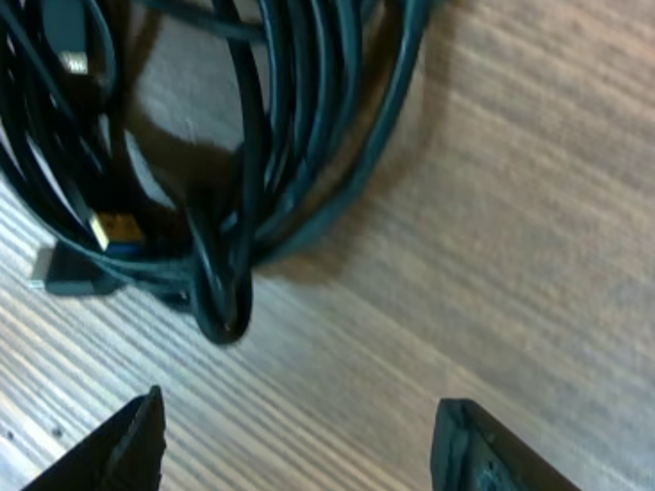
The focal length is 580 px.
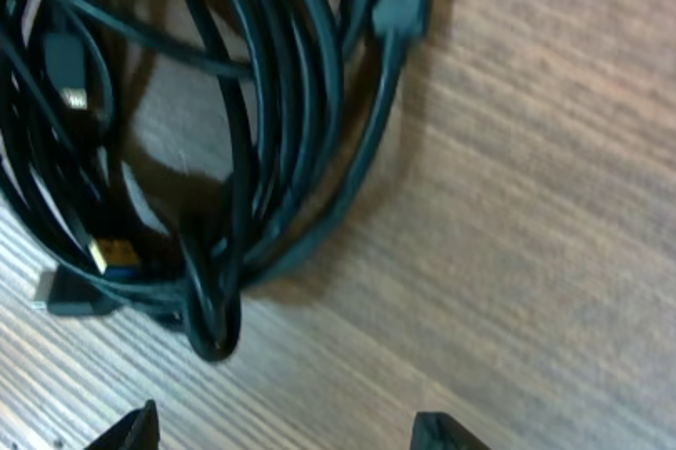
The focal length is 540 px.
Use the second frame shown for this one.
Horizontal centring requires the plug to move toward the right.
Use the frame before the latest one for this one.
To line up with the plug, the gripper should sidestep left.
